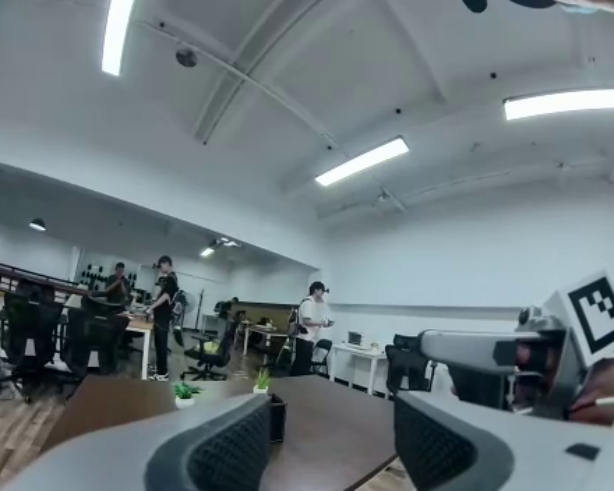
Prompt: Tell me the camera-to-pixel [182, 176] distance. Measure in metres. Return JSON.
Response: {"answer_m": 2.83}

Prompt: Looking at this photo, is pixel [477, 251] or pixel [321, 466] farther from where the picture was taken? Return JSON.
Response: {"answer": "pixel [477, 251]"}

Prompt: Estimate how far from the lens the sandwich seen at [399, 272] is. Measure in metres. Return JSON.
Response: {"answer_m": null}

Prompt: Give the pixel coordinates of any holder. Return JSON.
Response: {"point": [278, 417]}

